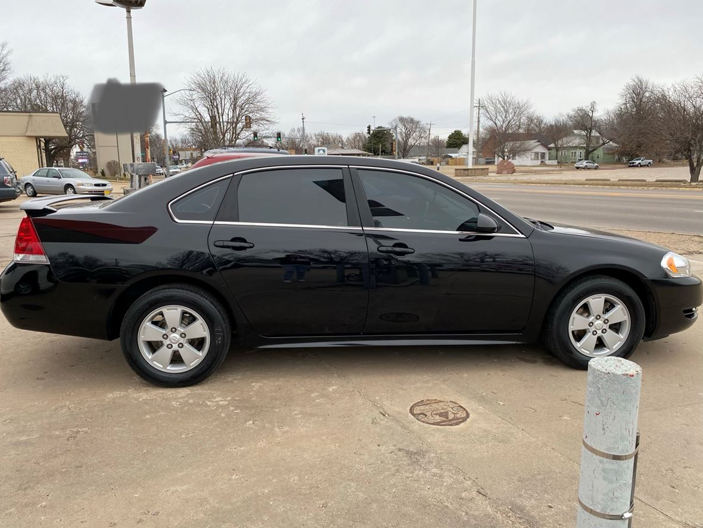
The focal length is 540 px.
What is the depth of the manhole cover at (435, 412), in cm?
344.3
